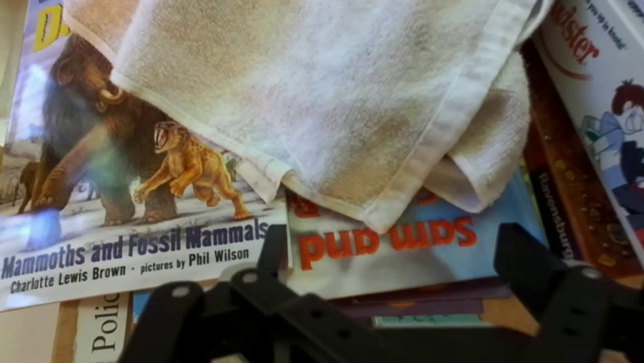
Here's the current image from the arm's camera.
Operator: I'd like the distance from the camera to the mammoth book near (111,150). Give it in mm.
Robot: 192
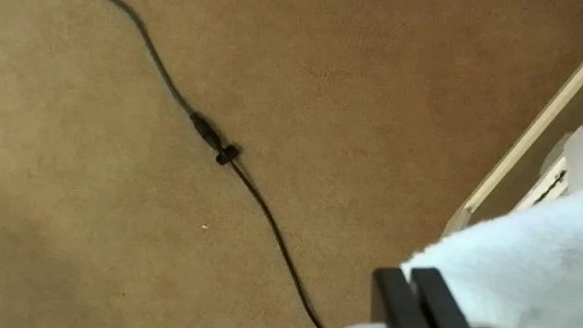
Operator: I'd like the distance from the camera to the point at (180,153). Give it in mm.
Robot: 1546
